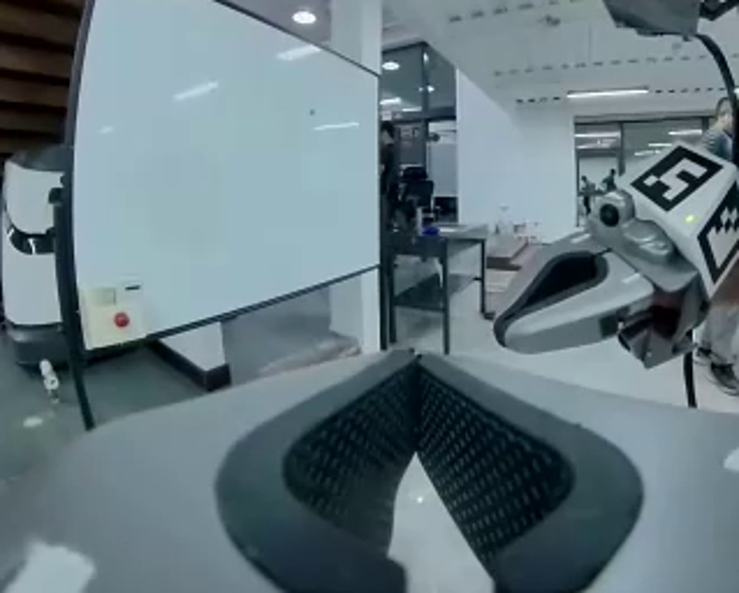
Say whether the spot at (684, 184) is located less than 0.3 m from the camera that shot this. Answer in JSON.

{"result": true}

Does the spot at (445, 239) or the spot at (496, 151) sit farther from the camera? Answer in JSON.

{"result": "spot at (496, 151)"}

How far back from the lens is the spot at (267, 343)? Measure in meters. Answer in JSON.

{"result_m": 2.06}

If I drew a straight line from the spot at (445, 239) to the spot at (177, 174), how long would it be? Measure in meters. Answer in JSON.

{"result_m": 1.76}

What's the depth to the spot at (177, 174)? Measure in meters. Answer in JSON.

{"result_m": 0.79}

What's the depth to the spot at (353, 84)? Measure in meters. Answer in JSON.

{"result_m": 1.23}

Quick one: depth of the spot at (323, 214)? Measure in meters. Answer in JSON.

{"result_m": 1.25}

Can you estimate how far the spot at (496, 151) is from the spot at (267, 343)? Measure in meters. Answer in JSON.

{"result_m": 3.55}

